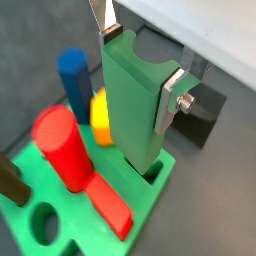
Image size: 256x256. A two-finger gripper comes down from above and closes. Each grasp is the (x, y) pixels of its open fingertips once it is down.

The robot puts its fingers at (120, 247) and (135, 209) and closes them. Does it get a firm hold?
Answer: Yes

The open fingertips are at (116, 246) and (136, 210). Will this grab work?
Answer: Yes

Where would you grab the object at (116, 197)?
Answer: [[98, 227], [121, 191]]

